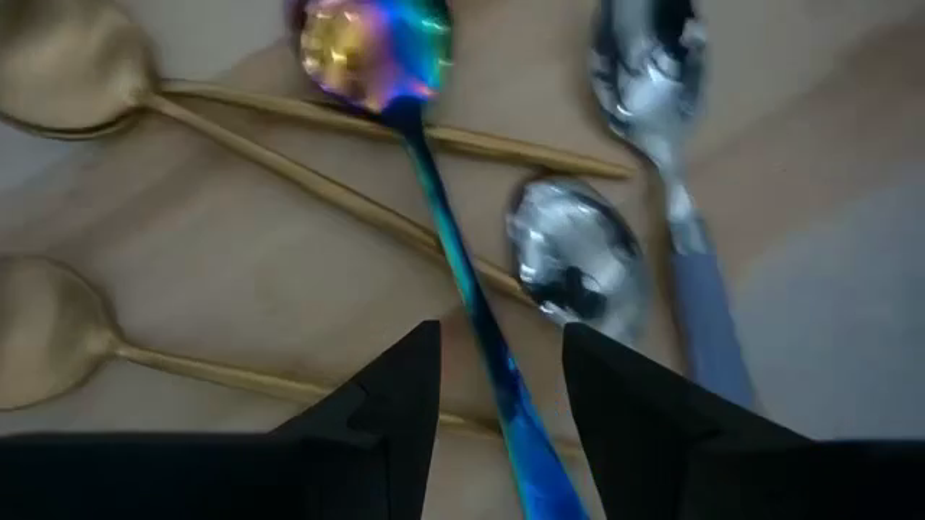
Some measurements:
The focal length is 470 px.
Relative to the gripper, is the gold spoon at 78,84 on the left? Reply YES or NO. YES.
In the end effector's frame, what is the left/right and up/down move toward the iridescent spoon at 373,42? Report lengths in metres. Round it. left: 0.03 / up: 0.07
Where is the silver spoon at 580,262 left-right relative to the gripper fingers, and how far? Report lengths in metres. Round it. right: 0.02
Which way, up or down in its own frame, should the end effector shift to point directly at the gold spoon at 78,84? up
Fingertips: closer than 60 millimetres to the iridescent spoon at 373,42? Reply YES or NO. NO.
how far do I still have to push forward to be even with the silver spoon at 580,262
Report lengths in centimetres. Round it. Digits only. 3
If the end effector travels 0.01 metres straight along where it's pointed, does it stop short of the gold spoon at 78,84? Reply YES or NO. YES.
